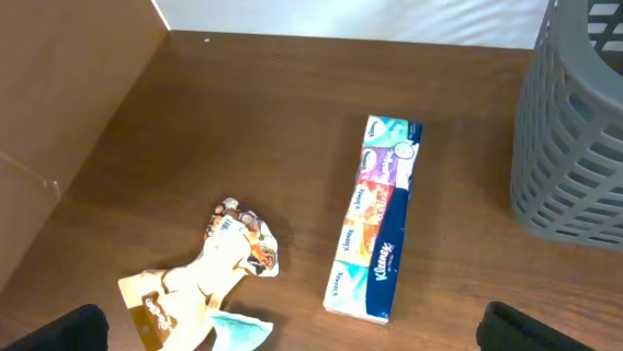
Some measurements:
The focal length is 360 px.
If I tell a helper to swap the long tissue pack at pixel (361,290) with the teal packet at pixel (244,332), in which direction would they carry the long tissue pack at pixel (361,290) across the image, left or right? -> Left.
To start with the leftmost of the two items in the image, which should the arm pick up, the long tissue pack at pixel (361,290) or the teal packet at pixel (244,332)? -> The teal packet.
